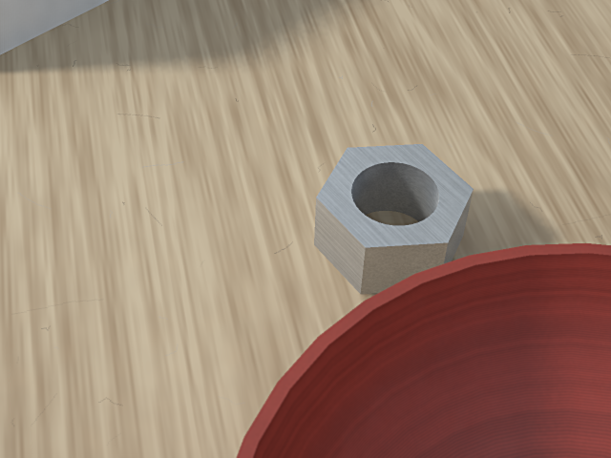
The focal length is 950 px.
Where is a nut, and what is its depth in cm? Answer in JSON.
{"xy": [394, 190], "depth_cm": 28.1}
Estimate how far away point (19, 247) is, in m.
0.275
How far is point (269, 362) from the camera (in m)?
0.251
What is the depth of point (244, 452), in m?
0.180
